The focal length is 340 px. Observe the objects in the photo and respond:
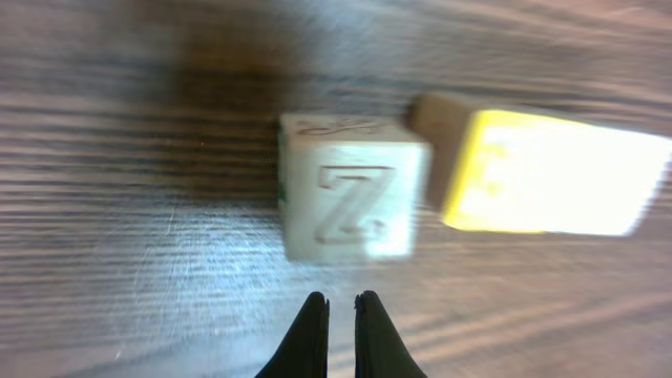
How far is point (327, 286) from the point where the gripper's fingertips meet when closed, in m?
0.027

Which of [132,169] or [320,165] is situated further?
[132,169]

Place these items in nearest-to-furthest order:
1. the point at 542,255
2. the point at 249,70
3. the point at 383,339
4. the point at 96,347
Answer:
the point at 383,339, the point at 249,70, the point at 96,347, the point at 542,255

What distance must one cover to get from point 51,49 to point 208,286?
76 mm

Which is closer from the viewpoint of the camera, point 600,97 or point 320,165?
point 320,165

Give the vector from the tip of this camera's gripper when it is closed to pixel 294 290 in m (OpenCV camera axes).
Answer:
(-0.014, 0.002, 0.025)

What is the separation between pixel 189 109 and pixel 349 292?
0.081 m

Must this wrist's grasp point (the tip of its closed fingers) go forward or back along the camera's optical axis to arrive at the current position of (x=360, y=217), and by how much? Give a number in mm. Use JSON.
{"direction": "back", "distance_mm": 18}

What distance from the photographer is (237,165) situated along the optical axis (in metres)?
0.098

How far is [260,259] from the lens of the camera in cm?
11.2

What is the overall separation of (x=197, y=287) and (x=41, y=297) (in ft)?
0.145

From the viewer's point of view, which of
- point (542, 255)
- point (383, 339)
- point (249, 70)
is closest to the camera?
point (383, 339)

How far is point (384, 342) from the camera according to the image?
6.6 cm

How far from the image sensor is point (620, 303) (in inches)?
6.45

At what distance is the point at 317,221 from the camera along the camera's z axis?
0.076m

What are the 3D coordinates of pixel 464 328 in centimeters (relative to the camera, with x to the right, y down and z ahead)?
(5.5, 6.0, 14.7)

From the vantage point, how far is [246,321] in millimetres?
121

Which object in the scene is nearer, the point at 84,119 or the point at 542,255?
the point at 84,119

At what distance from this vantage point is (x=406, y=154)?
7.4 centimetres

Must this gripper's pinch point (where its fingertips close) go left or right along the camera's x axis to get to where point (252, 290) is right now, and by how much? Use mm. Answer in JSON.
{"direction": "left", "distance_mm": 28}

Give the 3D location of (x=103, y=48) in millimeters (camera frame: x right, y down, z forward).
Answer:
(-55, -33, 80)

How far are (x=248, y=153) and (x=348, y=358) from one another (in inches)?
3.73

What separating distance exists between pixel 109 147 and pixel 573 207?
124 millimetres

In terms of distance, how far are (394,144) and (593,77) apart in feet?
0.281

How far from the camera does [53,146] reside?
0.086m

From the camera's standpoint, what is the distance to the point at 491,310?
146 millimetres

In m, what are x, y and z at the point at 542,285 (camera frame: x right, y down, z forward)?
(0.089, 0.041, 0.146)
